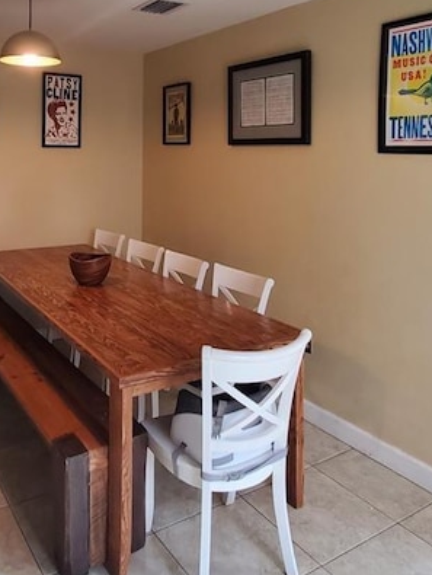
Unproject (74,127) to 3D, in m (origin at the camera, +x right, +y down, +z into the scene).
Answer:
(-1.15, -1.30, 3.86)

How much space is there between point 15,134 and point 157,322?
220 centimetres

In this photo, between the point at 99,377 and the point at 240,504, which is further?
the point at 99,377

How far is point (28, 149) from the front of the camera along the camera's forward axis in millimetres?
3679

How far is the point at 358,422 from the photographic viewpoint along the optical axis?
302cm

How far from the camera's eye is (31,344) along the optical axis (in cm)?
283

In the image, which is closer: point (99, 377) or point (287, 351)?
point (287, 351)

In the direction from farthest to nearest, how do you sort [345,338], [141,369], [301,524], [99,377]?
[99,377], [345,338], [301,524], [141,369]

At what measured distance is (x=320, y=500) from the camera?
2.63 m

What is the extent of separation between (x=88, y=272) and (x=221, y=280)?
713 mm

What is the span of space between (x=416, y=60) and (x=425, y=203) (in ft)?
2.16

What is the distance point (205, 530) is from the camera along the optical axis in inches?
76.1

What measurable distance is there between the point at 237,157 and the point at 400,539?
83.5 inches

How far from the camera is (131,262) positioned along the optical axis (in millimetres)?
3474

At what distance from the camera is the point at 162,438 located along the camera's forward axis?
2087mm

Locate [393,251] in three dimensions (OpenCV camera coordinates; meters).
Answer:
(0.84, -0.21, 2.65)

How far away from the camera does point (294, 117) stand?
2.92m

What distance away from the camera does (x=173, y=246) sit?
4150 millimetres

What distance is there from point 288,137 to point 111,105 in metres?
1.81

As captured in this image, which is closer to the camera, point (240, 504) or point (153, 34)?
point (240, 504)

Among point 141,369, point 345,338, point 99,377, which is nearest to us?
point 141,369

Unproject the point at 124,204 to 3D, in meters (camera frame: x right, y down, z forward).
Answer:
(-0.81, -0.74, 4.37)

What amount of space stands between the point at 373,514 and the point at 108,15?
9.64ft
